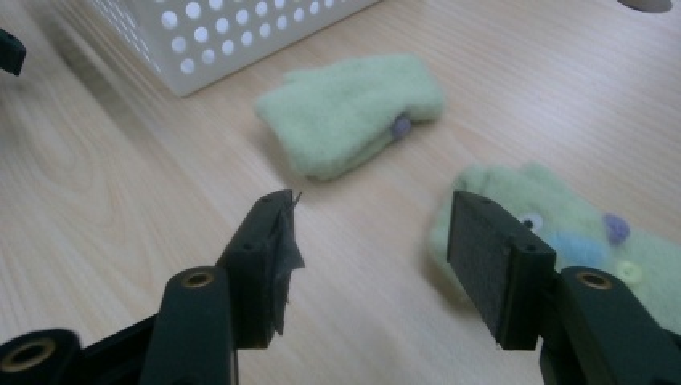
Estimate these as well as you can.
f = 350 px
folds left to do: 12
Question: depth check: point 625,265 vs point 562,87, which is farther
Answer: That would be point 562,87.

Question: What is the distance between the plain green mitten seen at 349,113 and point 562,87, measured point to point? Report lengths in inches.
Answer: Straight line: 6.5 inches.

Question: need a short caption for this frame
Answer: Black gripper above two fuzzy green fabric pieces on a wood-grain table.

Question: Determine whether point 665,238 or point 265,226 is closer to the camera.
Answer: Point 265,226 is the nearer one.

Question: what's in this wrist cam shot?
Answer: A black two-finger gripper is over a light wood-grain surface with two fuzzy pale green fabric items, one folded and one decorated with an eye, and part of a white perforated basket behind them.

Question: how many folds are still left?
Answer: 12 folds

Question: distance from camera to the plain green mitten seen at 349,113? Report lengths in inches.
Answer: Depth: 7.9 inches.

